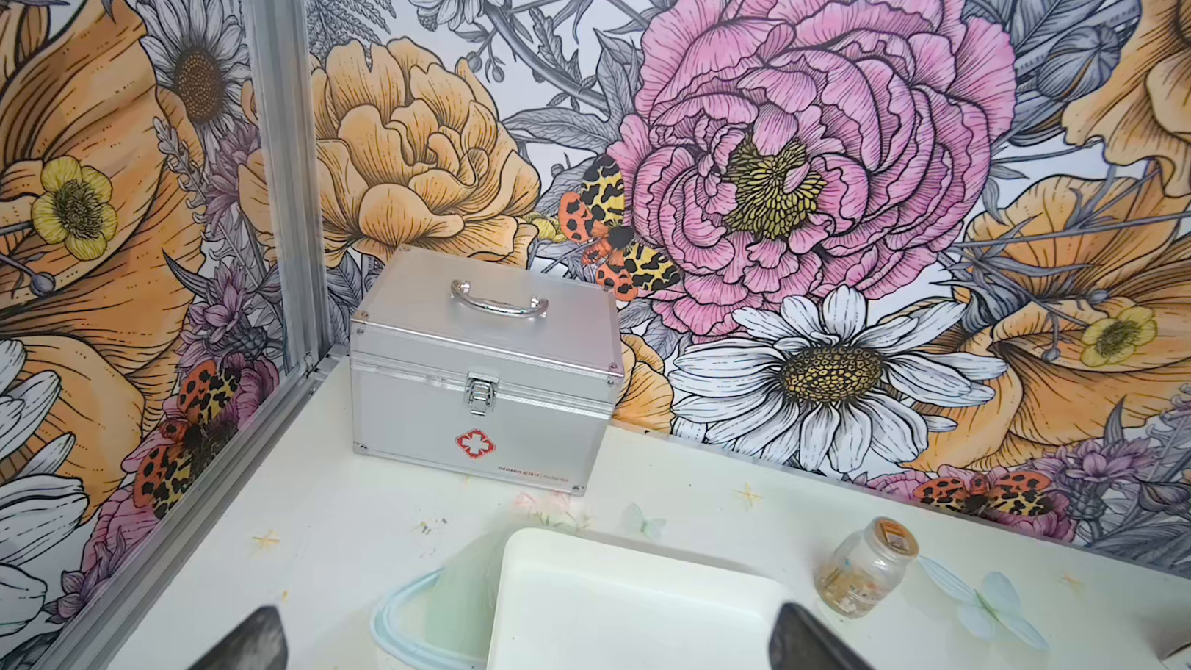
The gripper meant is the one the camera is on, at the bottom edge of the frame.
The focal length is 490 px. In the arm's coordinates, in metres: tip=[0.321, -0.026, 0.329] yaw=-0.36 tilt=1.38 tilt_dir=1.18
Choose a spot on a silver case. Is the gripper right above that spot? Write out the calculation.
Silver case: pixel (434, 350)
Spot straight below the gripper: below the picture
Offset right in the picture ~ -0.062 m
Offset up in the picture ~ 0.313 m
Picture right, in the arm's axes = (cos(yaw), sin(yaw)) = (cos(-0.36), sin(-0.36)) = (0.936, -0.352)
Picture up, in the arm's axes = (-sin(yaw), cos(yaw)) = (0.352, 0.936)
Move = offset right * picture right + offset up * picture up = -0.062 * (0.936, -0.352) + 0.313 * (0.352, 0.936) = (0.052, 0.315) m
Target = tip + move = (0.321, -0.026) + (0.052, 0.315) = (0.373, 0.289) m
Length of the move = sqrt(0.052**2 + 0.315**2) = 0.319 m
Lined up (within 0.02 m)? 0.319 >= 0.02, so no
